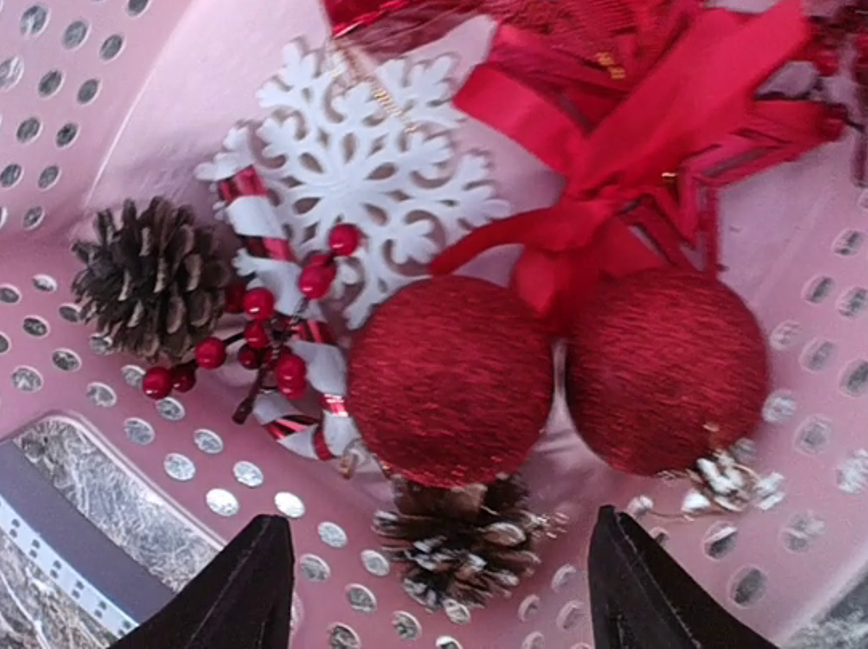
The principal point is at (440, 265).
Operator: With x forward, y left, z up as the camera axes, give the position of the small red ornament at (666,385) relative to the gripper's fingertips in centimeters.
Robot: 1.0, -4.6, 2.8
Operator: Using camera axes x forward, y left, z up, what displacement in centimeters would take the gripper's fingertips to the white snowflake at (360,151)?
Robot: 4.9, 2.1, 8.2
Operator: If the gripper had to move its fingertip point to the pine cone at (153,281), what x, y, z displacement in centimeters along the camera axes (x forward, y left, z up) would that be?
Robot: 2.8, 7.0, 4.8
